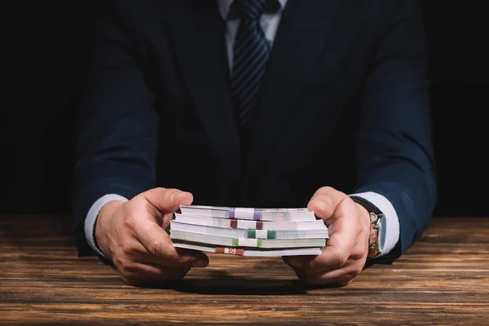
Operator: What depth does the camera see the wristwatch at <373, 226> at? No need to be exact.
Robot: About 102 centimetres.
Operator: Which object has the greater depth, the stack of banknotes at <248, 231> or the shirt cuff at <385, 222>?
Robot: The shirt cuff is the farther one.
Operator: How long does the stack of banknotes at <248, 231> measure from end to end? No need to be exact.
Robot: Somewhere around 14 centimetres.
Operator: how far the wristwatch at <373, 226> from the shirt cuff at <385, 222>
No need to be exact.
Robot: About 4 centimetres, straight-line.
